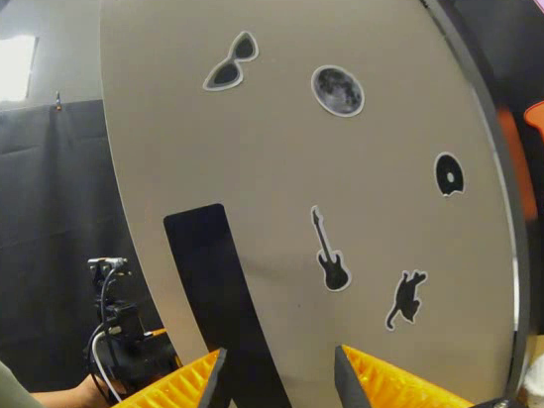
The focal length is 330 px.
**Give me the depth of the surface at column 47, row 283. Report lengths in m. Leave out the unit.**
0.764

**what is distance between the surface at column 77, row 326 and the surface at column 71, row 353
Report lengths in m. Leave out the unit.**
0.102

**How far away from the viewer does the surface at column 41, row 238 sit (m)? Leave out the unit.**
0.803

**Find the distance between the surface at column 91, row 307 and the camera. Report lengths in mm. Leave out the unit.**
822

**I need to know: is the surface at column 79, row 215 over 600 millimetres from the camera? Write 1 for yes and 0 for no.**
1

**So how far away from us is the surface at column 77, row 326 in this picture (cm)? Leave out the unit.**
76.9

